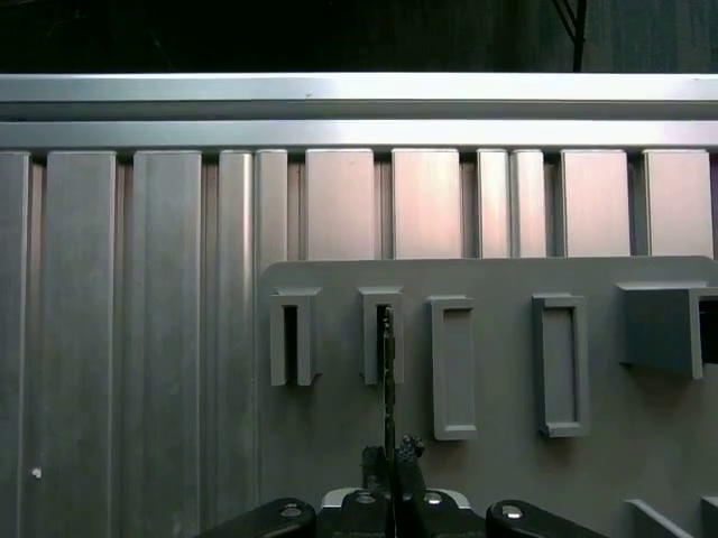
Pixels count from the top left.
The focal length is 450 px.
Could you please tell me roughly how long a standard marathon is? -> About 42.2 kilometres.
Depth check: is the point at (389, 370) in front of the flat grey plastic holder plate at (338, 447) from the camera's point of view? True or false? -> true
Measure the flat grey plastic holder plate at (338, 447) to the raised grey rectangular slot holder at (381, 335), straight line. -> 5.5 cm
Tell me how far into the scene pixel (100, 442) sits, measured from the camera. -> 19.6 cm
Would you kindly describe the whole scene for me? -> A flat grey plate with several raised rectangular slots and frames rests on a silver ribbed metal surface. A dark gripper reaches in from the bottom of the view, and the area beyond the metal surface is dark.
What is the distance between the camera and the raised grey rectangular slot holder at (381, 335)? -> 18.2 cm
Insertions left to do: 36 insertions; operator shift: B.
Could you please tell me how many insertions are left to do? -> There are 36 insertions left to do.
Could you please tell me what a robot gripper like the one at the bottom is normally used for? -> Grasping and moving objects.
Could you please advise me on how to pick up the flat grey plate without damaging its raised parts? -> Lift it by its flat edges.
